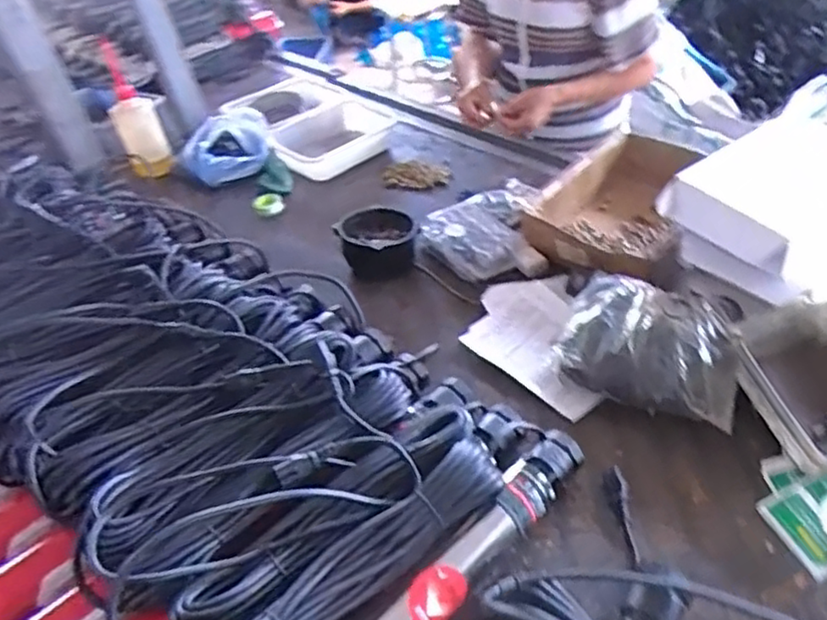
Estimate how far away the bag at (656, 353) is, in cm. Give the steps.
Edge pixels: (554, 344), (736, 393)
Actual span ≈ 26.0 cm
Apparent span = √((736 − 554)² + (393 − 344)²) = 188 px
Focal length ≈ 660 px
Distance = focal length × actual span ÷ apparent span = 660 × 26.0 ÷ 188 = 91.3 cm
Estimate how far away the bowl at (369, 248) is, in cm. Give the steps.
Edge pixels: (332, 231), (417, 231)
Actual span ≈ 14.3 cm
Apparent span = 417 − 332 = 85 px
Distance = focal length × actual span ÷ apparent span = 660 × 14.3 ÷ 85 = 111.0 cm
